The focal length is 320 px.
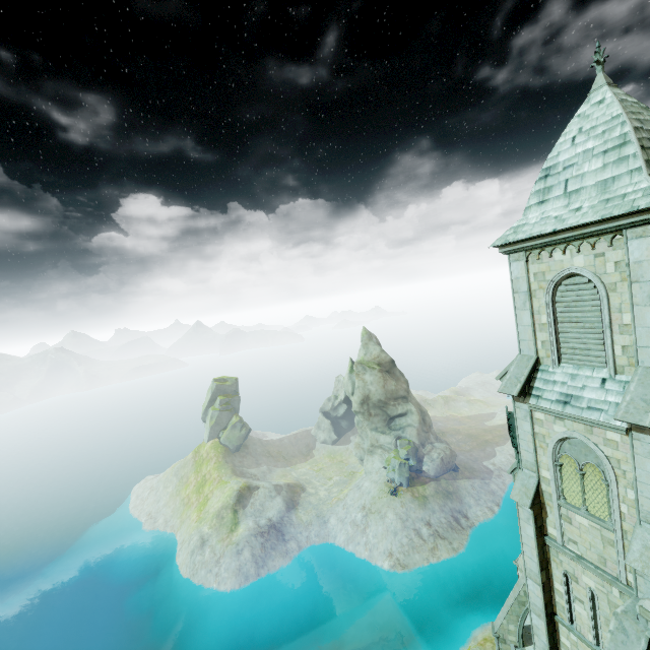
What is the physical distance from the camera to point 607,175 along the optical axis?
10828mm

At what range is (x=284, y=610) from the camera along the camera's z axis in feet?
155

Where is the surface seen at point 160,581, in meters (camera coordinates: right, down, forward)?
(-28.81, 45.05, 57.09)

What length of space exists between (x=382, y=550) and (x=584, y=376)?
51.6 metres

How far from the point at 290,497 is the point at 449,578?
3017 cm

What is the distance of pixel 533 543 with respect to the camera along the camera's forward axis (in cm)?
1388

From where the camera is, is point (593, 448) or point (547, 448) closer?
point (593, 448)

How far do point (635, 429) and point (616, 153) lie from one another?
889 cm

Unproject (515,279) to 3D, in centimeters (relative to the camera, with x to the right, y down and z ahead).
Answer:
(810, -192, 1383)

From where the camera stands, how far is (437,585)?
4681 cm

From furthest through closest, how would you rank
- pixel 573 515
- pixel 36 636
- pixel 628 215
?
1. pixel 36 636
2. pixel 573 515
3. pixel 628 215

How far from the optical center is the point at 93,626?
177ft

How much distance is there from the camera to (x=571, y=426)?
12.0 meters

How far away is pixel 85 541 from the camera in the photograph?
71.4 metres

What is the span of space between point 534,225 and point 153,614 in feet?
240

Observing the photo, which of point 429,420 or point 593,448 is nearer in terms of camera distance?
point 593,448

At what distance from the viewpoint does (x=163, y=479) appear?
7825cm

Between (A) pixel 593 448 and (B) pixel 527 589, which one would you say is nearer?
(A) pixel 593 448

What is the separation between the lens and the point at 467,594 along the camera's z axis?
46.4m

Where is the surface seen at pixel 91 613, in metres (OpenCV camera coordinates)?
(-40.68, 50.43, 56.72)

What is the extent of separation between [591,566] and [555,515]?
1.76 meters

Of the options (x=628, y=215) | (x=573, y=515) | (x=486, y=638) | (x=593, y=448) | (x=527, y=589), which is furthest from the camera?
(x=486, y=638)

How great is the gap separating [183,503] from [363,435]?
41.3 metres
